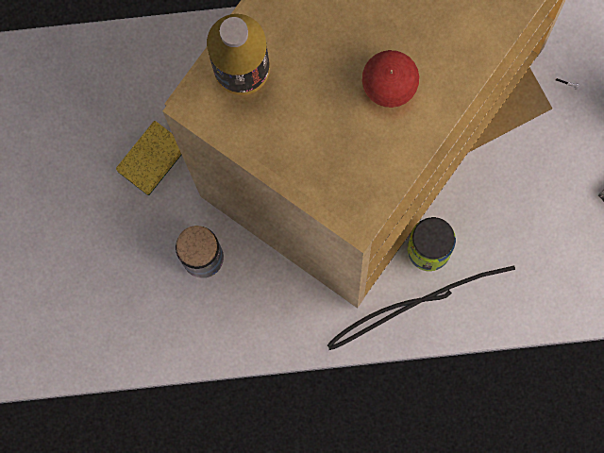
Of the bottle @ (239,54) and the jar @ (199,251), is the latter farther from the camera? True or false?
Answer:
true
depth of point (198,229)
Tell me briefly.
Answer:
Somewhere near 2.63 m.
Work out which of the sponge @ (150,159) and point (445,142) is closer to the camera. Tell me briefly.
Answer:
That would be point (445,142).
